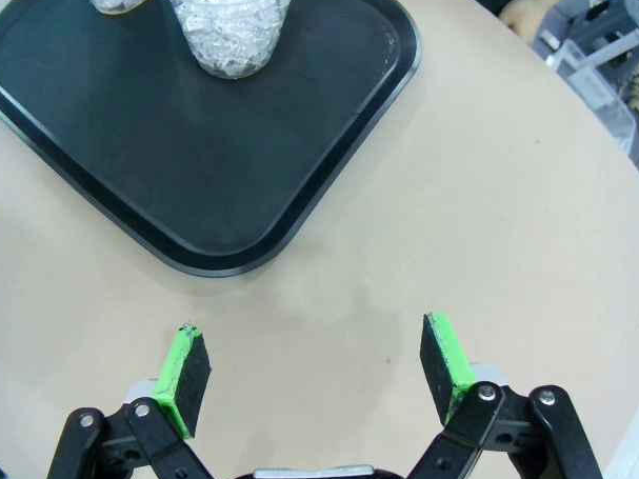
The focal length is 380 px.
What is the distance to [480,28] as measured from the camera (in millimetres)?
308

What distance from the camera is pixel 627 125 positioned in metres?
1.12

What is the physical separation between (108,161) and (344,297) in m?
0.19

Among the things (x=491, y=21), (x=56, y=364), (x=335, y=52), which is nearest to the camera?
(x=56, y=364)

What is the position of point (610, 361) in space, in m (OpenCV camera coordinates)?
(0.271, 0.113, 0.270)

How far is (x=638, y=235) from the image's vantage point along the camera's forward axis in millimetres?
298

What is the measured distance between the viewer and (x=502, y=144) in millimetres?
288

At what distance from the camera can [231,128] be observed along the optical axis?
0.26 m

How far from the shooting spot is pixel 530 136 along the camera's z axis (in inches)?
11.57

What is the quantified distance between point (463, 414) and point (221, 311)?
7.32 inches

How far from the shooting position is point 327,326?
247 mm

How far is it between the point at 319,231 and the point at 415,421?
150 mm

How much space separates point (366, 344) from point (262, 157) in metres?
0.14

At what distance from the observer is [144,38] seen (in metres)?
0.26

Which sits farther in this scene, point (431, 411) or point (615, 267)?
point (615, 267)

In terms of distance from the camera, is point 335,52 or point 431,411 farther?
point 335,52

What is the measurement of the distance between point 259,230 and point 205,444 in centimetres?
15.0

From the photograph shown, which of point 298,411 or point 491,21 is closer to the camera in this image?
point 298,411

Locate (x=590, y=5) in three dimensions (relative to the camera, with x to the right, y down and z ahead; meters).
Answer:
(1.368, -1.204, 1.322)

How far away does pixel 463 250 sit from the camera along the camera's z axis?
0.27 m

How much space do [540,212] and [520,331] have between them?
0.10m

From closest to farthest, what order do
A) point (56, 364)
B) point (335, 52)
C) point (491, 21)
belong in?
point (56, 364) → point (335, 52) → point (491, 21)

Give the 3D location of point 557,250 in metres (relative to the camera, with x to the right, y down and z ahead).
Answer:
(0.200, 0.008, 0.279)
